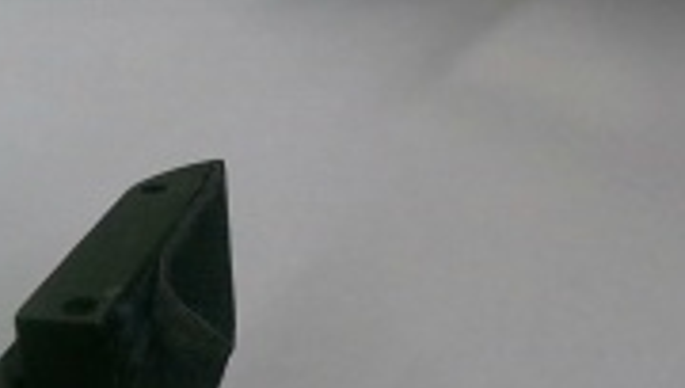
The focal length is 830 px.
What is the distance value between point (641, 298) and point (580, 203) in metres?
0.033

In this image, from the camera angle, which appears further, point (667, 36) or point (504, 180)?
point (667, 36)

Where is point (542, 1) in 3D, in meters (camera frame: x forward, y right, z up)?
(0.297, 0.073, 0.070)

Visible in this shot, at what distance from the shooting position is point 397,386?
0.607ft

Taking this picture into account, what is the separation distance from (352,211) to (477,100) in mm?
65

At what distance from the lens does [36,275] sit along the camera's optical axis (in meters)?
0.184

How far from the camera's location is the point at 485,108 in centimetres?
25.2

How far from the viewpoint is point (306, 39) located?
0.256m

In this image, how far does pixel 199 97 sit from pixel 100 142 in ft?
0.102

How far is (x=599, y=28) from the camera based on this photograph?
294 mm

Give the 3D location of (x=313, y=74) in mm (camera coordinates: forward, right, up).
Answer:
(246, -8, 35)

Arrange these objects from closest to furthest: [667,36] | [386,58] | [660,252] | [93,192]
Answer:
1. [93,192]
2. [660,252]
3. [386,58]
4. [667,36]

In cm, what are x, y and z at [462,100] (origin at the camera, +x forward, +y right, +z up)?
(25.3, 3.7, 2.9)

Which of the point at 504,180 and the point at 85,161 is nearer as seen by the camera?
the point at 85,161

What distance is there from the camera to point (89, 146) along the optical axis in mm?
212

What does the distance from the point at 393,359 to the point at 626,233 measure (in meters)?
0.084

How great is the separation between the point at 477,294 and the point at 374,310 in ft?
0.091

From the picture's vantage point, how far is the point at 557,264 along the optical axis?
0.218 m

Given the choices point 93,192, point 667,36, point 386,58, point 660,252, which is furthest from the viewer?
point 667,36

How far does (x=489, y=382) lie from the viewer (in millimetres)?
190

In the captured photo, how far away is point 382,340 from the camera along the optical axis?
19.2cm

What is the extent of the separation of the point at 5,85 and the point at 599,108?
0.176 m

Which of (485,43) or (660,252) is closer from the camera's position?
(660,252)
